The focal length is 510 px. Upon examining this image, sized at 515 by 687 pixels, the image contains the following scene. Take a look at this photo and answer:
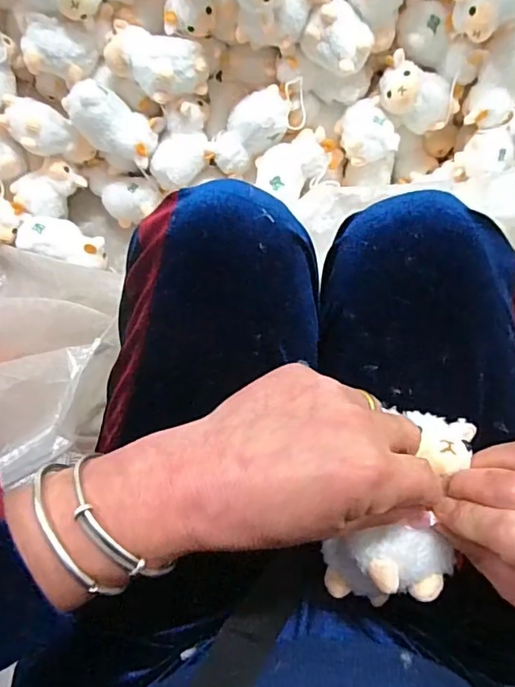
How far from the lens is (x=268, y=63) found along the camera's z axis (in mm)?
674

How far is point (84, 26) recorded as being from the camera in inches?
24.91

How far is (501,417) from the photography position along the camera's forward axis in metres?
0.31

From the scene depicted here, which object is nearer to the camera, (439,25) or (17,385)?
(17,385)

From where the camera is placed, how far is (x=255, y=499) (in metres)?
0.22

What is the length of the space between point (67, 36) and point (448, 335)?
0.60 meters

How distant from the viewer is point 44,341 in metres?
0.61

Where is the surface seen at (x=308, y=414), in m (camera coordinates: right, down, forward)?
(0.023, 0.032, 0.227)

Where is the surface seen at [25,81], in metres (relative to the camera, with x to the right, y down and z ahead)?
(-0.318, -0.359, 0.704)

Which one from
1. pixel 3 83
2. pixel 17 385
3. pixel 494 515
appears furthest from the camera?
pixel 3 83

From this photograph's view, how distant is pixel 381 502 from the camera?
218 millimetres

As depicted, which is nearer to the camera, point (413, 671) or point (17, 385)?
point (413, 671)

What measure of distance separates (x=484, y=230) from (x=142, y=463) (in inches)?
9.63

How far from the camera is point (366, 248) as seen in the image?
1.065 feet

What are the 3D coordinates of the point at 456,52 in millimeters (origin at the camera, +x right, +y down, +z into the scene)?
(242, -353, 624)

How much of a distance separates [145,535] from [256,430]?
0.06 meters

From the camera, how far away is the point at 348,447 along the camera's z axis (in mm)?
215

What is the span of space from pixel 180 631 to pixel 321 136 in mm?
578

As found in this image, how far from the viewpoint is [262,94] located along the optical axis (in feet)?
2.14

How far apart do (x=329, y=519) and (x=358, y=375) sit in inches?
5.29

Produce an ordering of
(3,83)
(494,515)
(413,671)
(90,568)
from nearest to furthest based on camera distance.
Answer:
1. (90,568)
2. (494,515)
3. (413,671)
4. (3,83)

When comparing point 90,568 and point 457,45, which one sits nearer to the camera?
point 90,568

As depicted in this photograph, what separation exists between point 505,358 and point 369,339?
8.3cm
